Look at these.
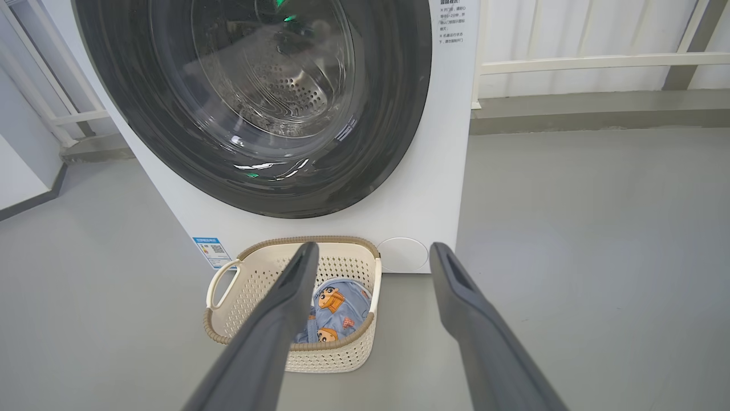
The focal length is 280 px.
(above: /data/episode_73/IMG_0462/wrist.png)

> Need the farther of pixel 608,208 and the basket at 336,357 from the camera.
Pixel 608,208.
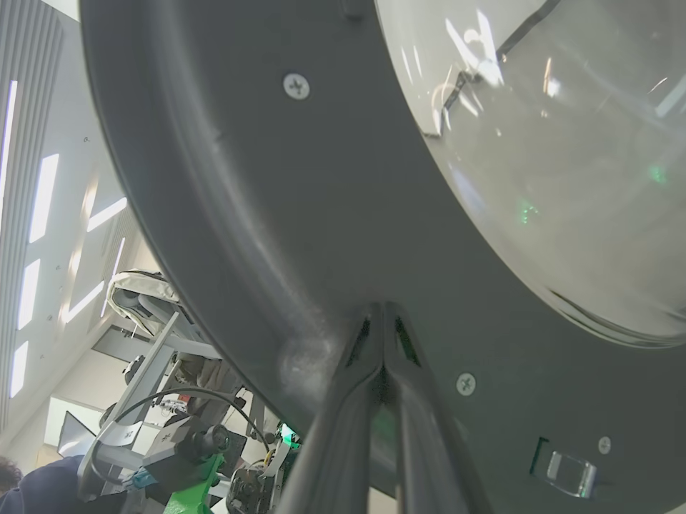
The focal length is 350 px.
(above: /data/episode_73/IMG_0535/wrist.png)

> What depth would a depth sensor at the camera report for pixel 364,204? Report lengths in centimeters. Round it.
About 13 cm.
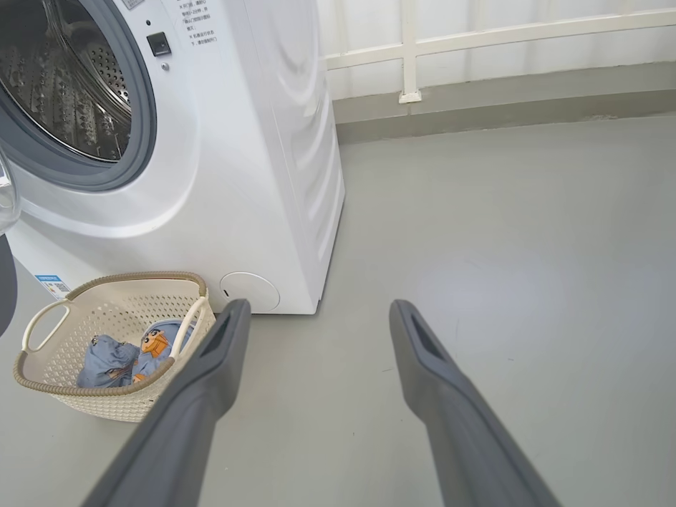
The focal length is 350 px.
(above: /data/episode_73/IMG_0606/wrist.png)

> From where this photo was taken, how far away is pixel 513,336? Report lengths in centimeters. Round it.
About 54 cm.
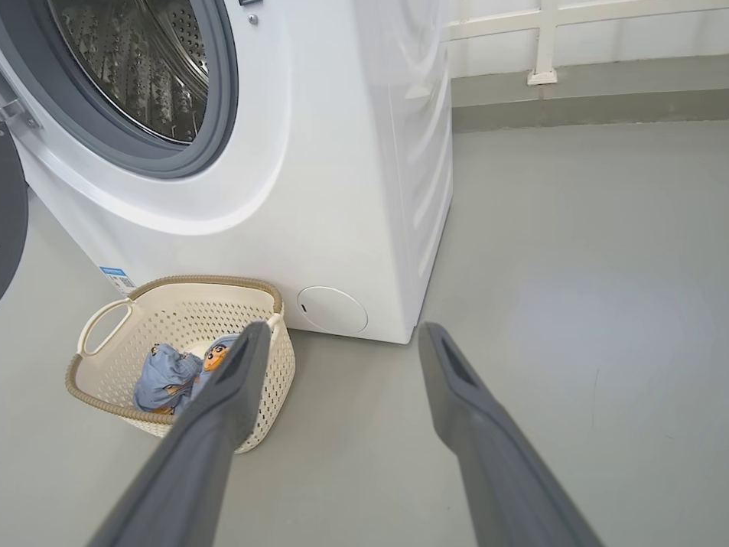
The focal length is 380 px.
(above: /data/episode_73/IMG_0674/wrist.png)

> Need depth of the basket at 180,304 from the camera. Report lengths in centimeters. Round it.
About 59 cm.
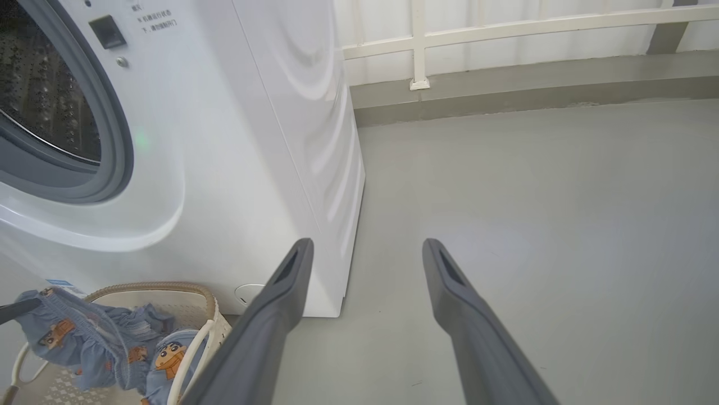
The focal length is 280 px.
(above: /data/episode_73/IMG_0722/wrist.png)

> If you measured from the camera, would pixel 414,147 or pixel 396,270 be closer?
Pixel 396,270.
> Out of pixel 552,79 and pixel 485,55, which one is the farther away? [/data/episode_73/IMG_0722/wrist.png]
Pixel 485,55.
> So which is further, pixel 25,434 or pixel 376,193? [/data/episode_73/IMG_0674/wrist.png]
Pixel 25,434.
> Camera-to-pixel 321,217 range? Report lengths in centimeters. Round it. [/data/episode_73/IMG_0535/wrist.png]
About 12 cm.
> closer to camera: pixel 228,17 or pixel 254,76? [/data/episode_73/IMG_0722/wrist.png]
Pixel 228,17.
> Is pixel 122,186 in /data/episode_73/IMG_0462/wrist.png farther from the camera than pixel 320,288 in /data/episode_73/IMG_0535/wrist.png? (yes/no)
Yes.
